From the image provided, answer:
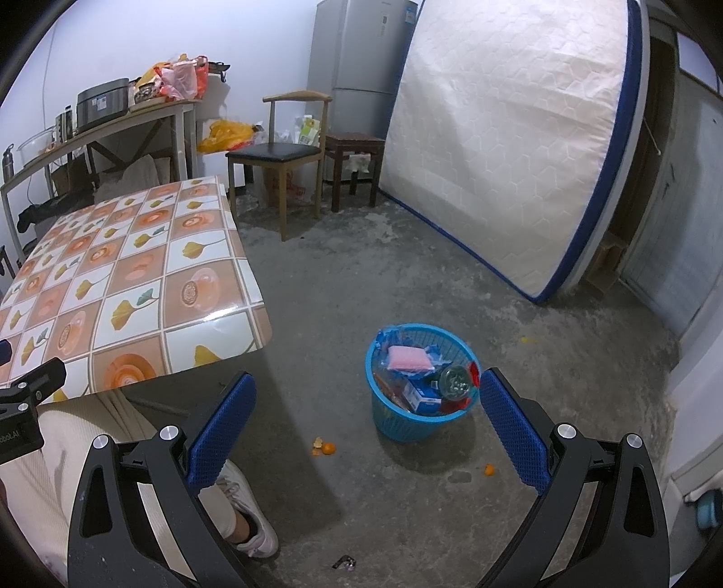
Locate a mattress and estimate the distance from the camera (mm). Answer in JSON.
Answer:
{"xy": [511, 136], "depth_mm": 979}

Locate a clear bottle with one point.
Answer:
(454, 382)

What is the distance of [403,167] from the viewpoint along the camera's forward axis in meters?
1.631

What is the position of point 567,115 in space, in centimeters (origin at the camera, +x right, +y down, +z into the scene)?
(79.9, -73.6, 72.2)

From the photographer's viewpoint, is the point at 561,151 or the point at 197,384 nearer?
the point at 197,384

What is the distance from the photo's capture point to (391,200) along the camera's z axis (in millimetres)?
1796

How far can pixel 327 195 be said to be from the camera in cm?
160.3

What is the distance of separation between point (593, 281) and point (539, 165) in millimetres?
938

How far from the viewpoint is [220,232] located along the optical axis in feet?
1.164

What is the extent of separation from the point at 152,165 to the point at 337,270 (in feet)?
4.354

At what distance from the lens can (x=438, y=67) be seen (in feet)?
3.860

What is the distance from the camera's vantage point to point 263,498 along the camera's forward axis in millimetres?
439

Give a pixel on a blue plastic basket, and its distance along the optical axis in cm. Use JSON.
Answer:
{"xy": [420, 421], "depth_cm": 43.7}

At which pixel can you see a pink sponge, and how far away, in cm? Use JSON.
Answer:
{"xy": [409, 358], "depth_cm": 51.5}

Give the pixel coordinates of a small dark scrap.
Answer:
[345, 562]

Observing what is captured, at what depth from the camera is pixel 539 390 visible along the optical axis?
742mm

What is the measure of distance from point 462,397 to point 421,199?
4.441 feet

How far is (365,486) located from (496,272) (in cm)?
109.9

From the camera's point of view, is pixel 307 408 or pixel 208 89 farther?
pixel 208 89

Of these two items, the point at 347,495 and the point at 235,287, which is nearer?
the point at 235,287

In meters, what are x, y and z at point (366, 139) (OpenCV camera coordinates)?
(-0.017, -0.860, 1.347)

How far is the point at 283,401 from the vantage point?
63.7 cm
